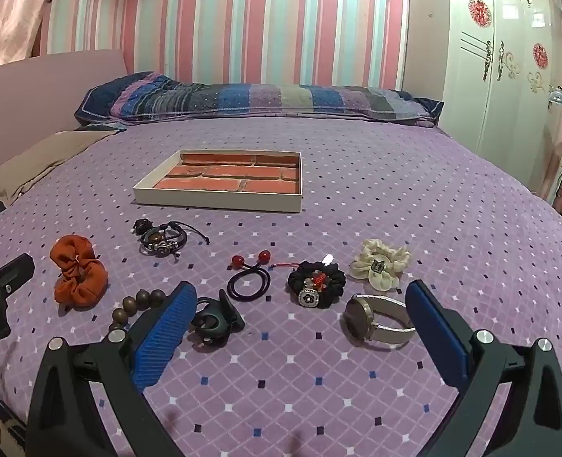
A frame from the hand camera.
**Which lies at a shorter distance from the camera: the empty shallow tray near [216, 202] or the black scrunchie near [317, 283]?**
The black scrunchie.

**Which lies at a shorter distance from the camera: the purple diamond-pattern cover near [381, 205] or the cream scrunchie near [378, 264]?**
The cream scrunchie.

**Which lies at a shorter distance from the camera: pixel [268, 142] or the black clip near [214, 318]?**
The black clip near [214, 318].

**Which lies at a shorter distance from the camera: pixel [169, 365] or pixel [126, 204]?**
Pixel [169, 365].

